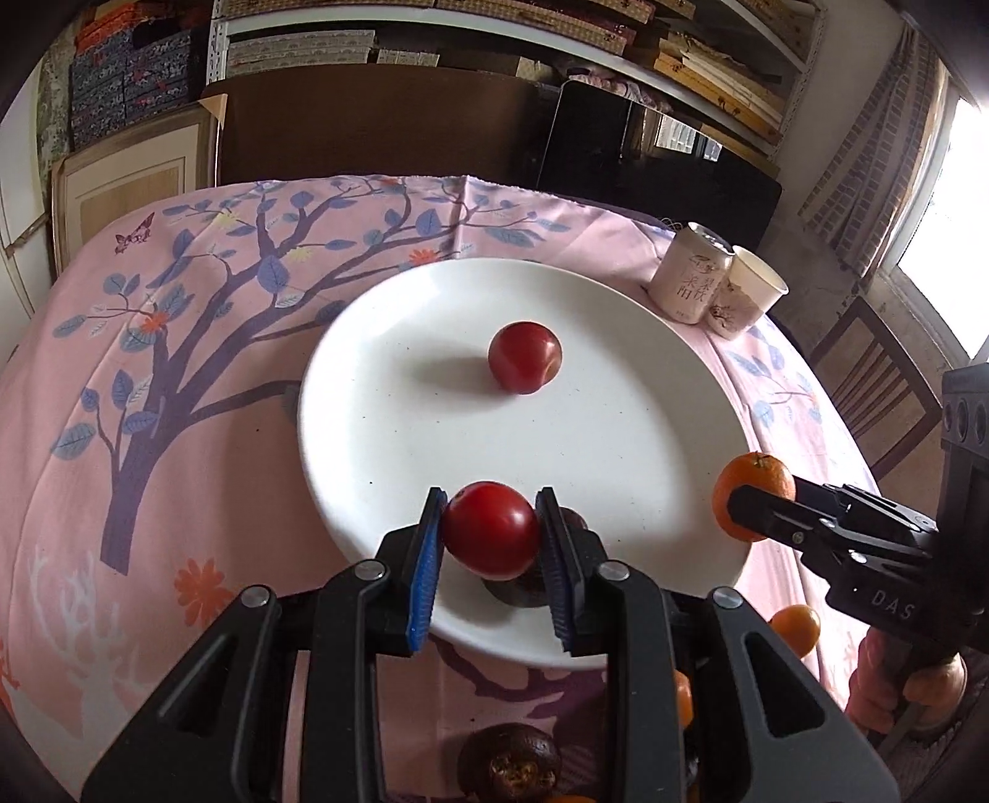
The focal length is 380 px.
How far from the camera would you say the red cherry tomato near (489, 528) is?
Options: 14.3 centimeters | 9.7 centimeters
9.7 centimeters
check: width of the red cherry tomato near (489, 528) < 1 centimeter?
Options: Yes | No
No
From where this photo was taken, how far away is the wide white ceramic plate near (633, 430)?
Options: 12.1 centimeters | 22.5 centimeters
22.5 centimeters
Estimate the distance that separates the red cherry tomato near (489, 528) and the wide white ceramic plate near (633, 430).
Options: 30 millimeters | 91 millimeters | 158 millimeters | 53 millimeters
158 millimeters
